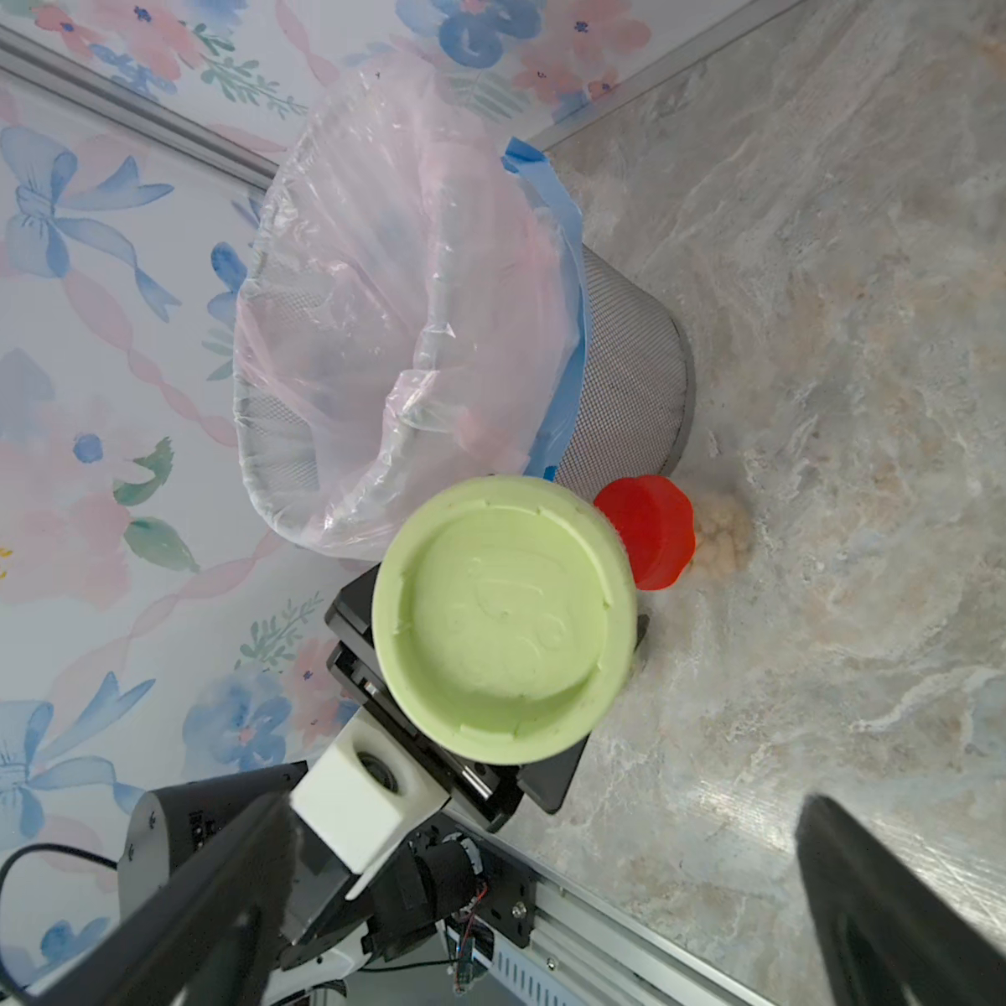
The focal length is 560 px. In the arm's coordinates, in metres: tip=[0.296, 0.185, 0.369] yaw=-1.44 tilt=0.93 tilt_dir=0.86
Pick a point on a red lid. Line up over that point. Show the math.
Red lid: pixel (647, 508)
Spot straight below the gripper: (930, 671)
Gap right in the image ≈ -0.124 m
Gap up in the image ≈ 0.093 m
Image right, in the arm's axes = (cos(yaw), sin(yaw)) = (cos(-1.44), sin(-1.44)) = (0.130, -0.991)
Image up, in the arm's axes = (-sin(yaw), cos(yaw)) = (0.991, 0.130)
Move = gap right × image right + gap up × image up = -0.124 × (0.130, -0.991) + 0.093 × (0.991, 0.130) = (0.076, 0.135) m
New position = tip + move = (0.296, 0.185) + (0.076, 0.135) = (0.372, 0.320) m
Length of the move = √(0.076² + 0.135²) = 0.155 m
Lined up already (within 0.02 m)? 0.155 ≥ 0.02, so no
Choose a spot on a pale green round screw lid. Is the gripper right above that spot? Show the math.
Pale green round screw lid: pixel (507, 598)
Spot straight below the gripper: (930, 671)
Gap right in the image ≈ -0.054 m
Gap up in the image ≈ 0.035 m
Image right, in the arm's axes = (cos(yaw), sin(yaw)) = (cos(-1.44), sin(-1.44)) = (0.130, -0.991)
Image up, in the arm's axes = (-sin(yaw), cos(yaw)) = (0.991, 0.130)
Move = gap right × image right + gap up × image up = -0.054 × (0.130, -0.991) + 0.035 × (0.991, 0.130) = (0.028, 0.058) m
New position = tip + move = (0.296, 0.185) + (0.028, 0.058) = (0.324, 0.243) m
Length of the move = √(0.028² + 0.058²) = 0.064 m
Lined up (within 0.02 m)? 0.064 ≥ 0.02, so no
